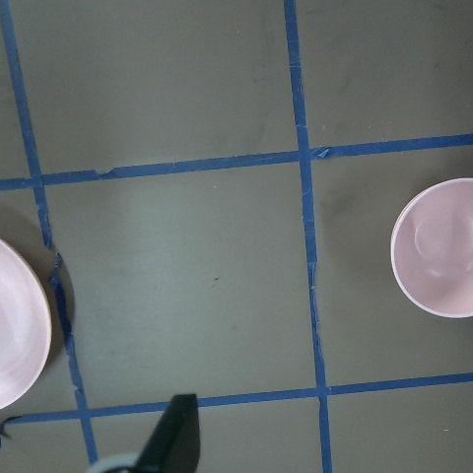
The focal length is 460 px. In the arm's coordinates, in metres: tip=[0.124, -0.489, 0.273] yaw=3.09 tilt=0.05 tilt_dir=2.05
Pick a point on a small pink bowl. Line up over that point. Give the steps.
Small pink bowl: at (461, 240)
Where the gripper would land: (307, 256)
Error right in the picture ≈ 0.143 m
Error up in the picture ≈ 0.011 m
Picture right, in the arm's axes = (cos(yaw), sin(yaw)) = (cos(3.09), sin(3.09)) = (-0.999, 0.052)
Picture up, in the arm's axes = (-sin(yaw), cos(yaw)) = (-0.052, -0.999)
Move = error right × picture right + error up × picture up = 0.143 × (-0.999, 0.052) + 0.011 × (-0.052, -0.999) = (-0.143, -0.004) m
Goal = tip + move = (0.124, -0.489) + (-0.143, -0.004) = (-0.019, -0.493) m
Length of the move = √((-0.143)² + (-0.004)²) = 0.143 m
Lined up before moving (within 0.02 m)? 0.143 ≥ 0.02, so no
